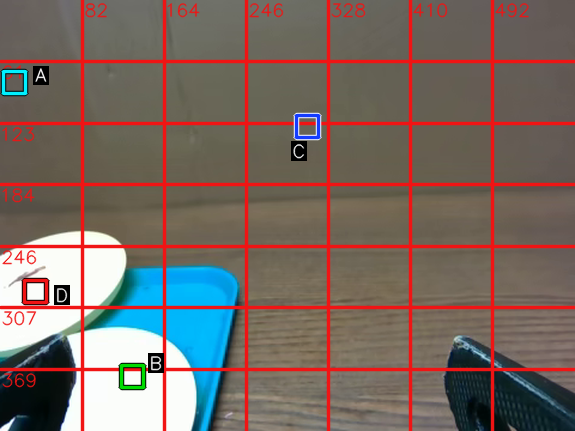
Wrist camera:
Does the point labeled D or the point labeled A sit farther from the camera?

the point labeled A

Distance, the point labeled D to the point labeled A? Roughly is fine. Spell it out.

thirty-four centimetres

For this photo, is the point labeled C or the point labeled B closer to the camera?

the point labeled B

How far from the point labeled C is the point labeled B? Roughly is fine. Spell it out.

forty centimetres

